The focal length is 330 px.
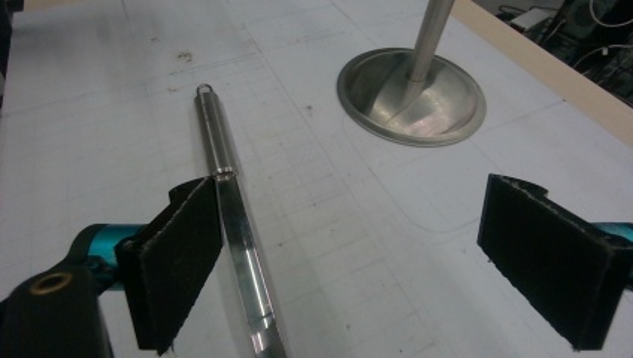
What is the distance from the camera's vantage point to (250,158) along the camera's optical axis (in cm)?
27.1

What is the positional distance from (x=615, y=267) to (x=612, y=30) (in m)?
1.695

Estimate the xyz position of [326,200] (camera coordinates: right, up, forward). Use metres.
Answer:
(0.007, -0.017, 0.249)

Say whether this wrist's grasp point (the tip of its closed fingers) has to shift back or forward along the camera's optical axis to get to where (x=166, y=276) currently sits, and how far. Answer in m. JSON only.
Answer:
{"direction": "back", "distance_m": 0.045}

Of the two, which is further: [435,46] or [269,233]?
[435,46]

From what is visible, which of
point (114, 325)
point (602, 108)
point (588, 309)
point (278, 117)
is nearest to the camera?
point (588, 309)

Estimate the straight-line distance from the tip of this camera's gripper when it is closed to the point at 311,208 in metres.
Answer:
0.134

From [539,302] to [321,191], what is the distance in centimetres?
18.4

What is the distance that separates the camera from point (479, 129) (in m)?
0.301

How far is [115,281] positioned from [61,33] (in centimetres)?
43.8

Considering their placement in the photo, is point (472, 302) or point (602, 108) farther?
point (602, 108)

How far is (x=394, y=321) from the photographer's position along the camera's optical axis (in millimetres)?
199

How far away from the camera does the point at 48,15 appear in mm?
391

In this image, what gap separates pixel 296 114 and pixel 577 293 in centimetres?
26.2

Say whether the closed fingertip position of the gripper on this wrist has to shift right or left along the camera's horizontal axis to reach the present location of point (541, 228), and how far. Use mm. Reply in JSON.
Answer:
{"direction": "right", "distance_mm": 44}

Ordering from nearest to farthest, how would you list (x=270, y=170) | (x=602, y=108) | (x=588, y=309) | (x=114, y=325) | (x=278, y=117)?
(x=588, y=309), (x=114, y=325), (x=270, y=170), (x=278, y=117), (x=602, y=108)

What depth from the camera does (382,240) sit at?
0.757 ft

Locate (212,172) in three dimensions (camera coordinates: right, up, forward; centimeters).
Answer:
(-7.8, 0.5, 24.3)

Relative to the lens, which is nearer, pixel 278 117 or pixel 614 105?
pixel 278 117

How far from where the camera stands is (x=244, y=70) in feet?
1.113

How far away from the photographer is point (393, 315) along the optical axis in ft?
0.660

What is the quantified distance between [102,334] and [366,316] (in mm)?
178

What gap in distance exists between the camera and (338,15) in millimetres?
413

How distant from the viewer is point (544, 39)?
4.621 feet

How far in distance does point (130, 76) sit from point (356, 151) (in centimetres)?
24.2

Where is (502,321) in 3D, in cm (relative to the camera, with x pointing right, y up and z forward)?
(11.6, -8.9, 20.1)

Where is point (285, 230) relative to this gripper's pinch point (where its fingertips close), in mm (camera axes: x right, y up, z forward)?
(-31, -31, 121)
